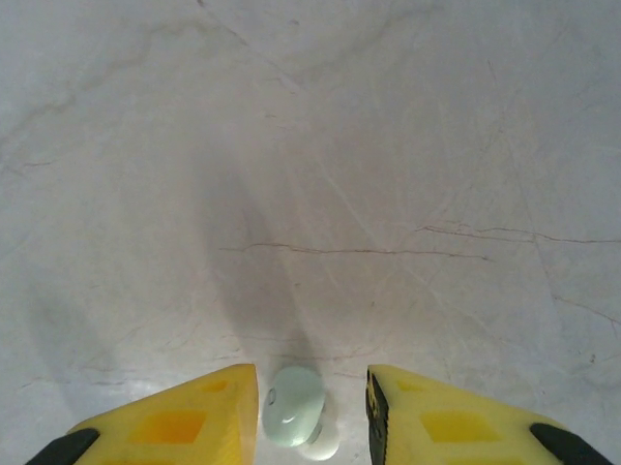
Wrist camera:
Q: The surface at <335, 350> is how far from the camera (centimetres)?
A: ~11.5cm
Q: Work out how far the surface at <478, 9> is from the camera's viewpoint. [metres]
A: ~0.101m
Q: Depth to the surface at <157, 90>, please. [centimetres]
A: ~10.6cm
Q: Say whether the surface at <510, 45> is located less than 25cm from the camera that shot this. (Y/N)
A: Y
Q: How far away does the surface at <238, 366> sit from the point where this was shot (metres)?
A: ~0.087m
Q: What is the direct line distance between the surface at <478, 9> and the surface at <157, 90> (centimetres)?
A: ~8.4cm
